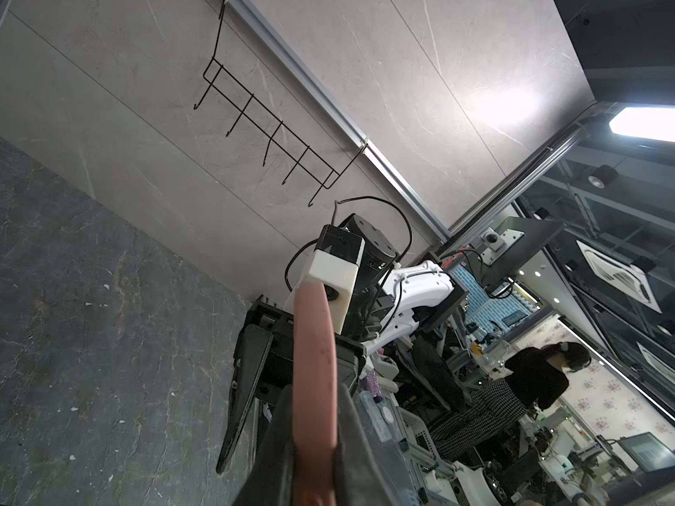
Q: How much deeper does the spot at pixel (485, 151) sit in the image than the spot at pixel (71, 140)?
A: ~180mm.
Q: I want to know how far the spot at pixel (264, 130) is from the camera.
A: ~618mm.
Q: Estimate depth: the spot at pixel (545, 57).
A: ~662mm.
Q: What is the depth value of the spot at pixel (60, 252)?
A: ~433mm.
Q: Is the camera more than 430mm away from the spot at pixel (405, 65)?
A: Yep.
Q: Need depth of the spot at pixel (390, 183) from the camera.
A: ~703mm.
Q: distance the spot at pixel (71, 140) and the spot at pixel (405, 65)
A: ~733mm.
Q: Please compute the straight-line distance between the spot at pixel (264, 130) and the spot at pixel (545, 57).
A: ~646mm.
